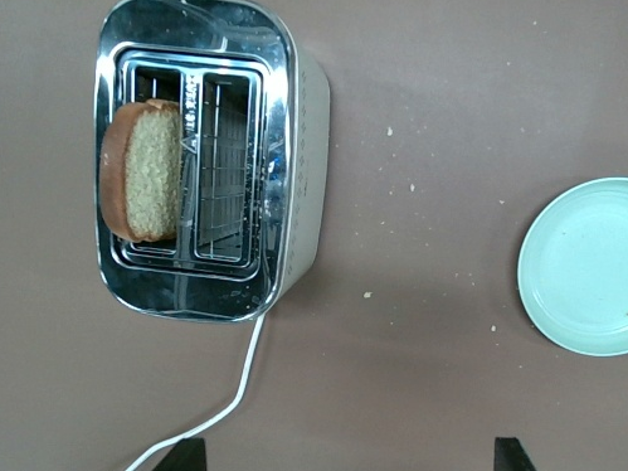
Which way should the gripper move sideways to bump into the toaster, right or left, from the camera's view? Left
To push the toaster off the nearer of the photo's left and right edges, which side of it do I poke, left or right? Right
